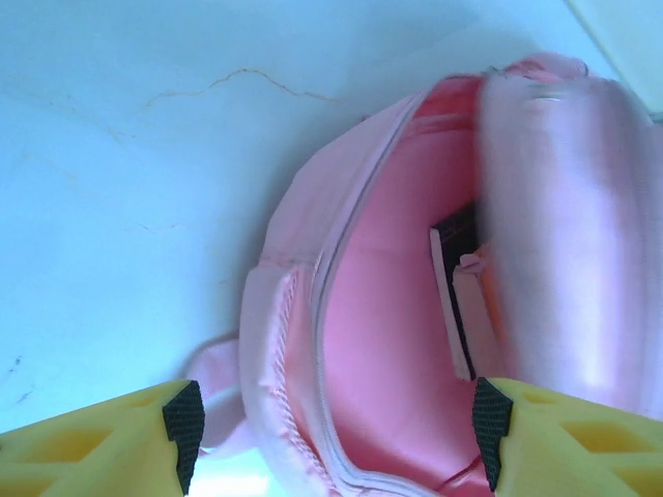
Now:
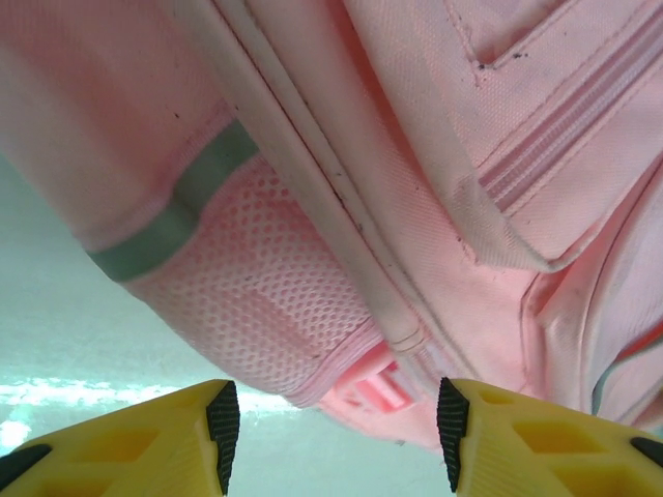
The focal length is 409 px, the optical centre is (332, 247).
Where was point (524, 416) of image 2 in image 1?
on the gripper
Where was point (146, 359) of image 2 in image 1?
hidden
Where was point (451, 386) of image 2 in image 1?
on the gripper
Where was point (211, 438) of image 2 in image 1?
on the gripper
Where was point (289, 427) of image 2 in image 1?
[257, 454]
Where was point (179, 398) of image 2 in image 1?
on the gripper
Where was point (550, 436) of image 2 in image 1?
on the gripper
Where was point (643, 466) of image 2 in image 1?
on the gripper
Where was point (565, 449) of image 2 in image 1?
on the gripper
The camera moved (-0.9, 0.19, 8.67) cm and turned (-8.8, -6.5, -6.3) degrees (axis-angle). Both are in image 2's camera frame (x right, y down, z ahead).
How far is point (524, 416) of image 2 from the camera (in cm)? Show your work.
Match in image 1: it moves with the camera, so can't triangulate
Estimated depth ≈ 7.1 cm
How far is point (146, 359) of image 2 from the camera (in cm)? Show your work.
Match in image 1: hidden, so can't triangulate
Estimated depth ≈ 14.8 cm
